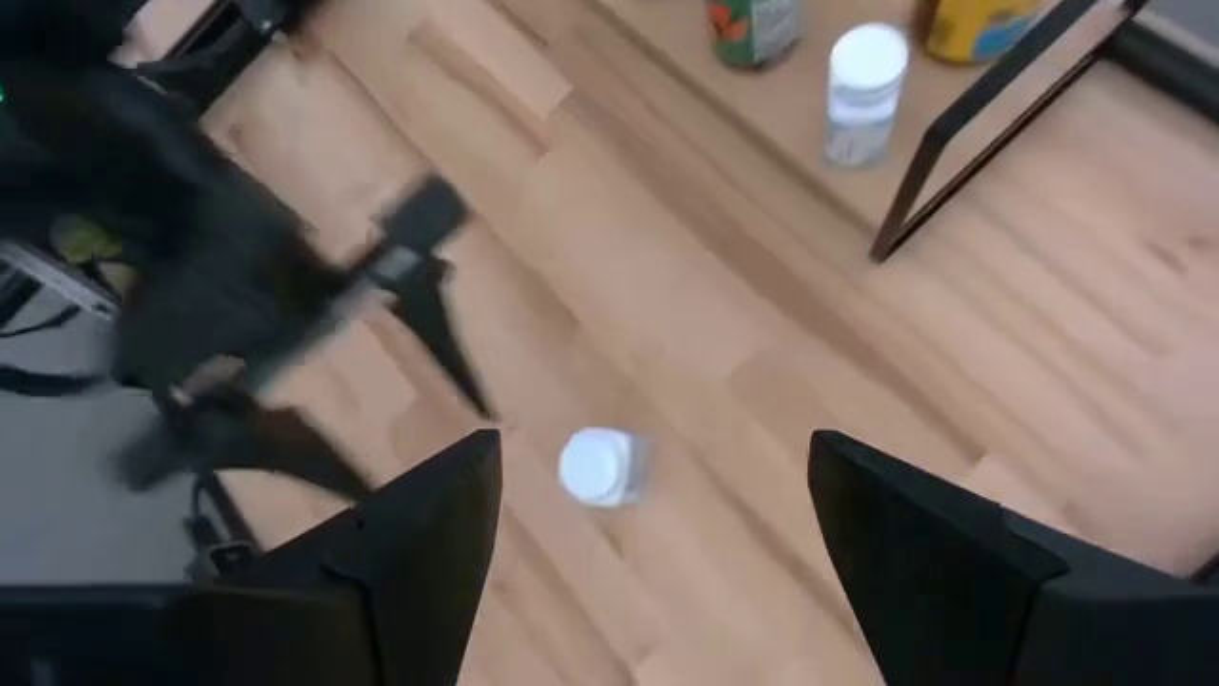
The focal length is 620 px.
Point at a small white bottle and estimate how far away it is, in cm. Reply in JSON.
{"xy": [869, 56], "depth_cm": 33.1}
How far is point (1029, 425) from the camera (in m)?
0.395
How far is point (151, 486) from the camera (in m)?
0.244
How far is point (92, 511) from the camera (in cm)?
58.4
